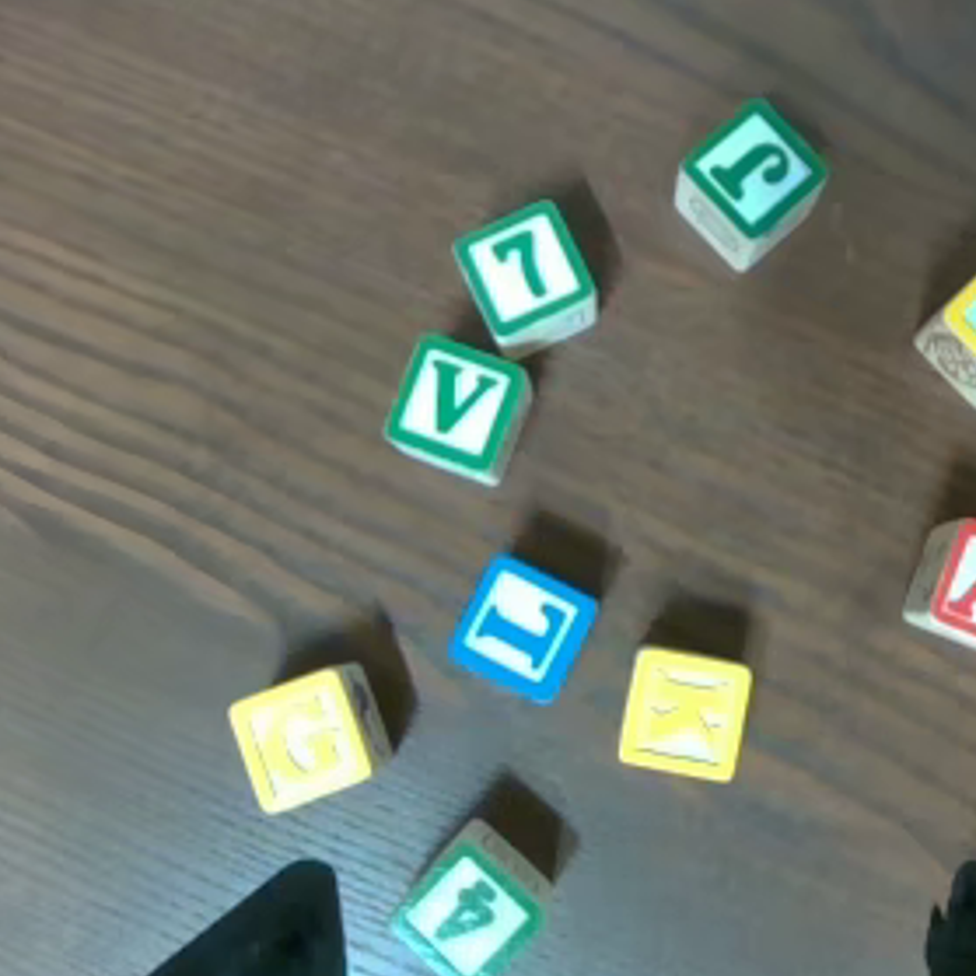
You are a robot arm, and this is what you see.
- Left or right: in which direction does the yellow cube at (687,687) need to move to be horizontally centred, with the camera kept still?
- Left
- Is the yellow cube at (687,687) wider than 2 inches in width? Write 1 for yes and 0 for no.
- 0
